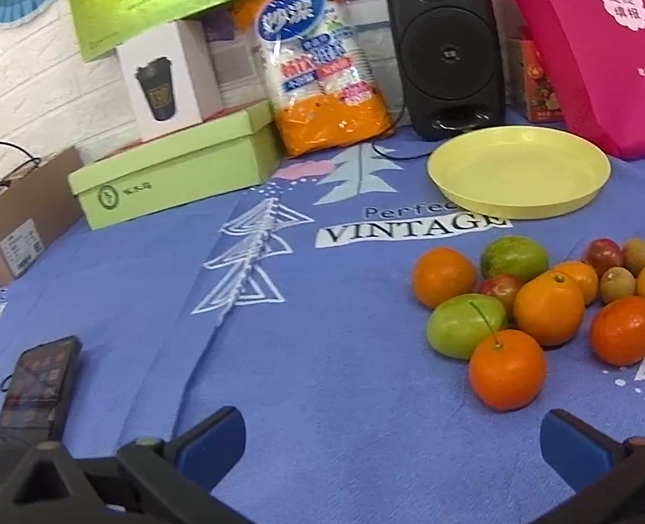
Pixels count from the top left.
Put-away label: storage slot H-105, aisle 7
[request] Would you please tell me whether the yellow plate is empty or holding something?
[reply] Empty
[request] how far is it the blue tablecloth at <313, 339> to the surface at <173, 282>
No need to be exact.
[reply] About 18 cm
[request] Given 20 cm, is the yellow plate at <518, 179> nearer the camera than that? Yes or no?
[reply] No
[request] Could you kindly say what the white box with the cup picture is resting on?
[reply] The white box is resting on the long light green box.
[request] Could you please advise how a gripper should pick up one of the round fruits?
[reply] Gently, without squeezing hard
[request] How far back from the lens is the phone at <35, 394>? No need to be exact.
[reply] About 31 cm
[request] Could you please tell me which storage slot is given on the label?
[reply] The storage slot on the label is H-105.
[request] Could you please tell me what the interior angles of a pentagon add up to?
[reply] The interior angles of a pentagon add up to 540 degrees.
